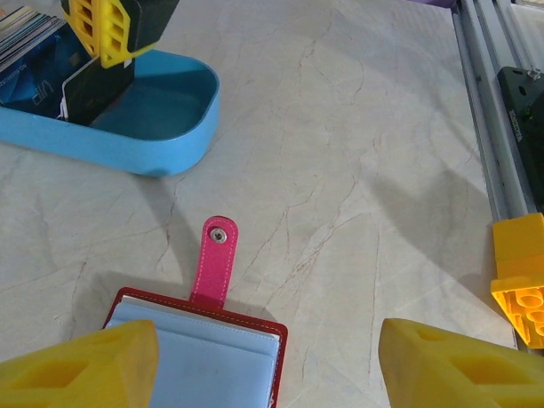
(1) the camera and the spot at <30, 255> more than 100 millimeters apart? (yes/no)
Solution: yes
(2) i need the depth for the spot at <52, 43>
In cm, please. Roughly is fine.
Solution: 26 centimeters
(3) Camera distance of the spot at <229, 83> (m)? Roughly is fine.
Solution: 0.34 meters
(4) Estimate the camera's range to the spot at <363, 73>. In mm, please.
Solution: 379 millimeters
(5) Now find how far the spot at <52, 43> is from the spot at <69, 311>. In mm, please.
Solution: 200 millimeters
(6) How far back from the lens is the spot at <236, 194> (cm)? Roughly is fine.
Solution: 27 centimeters
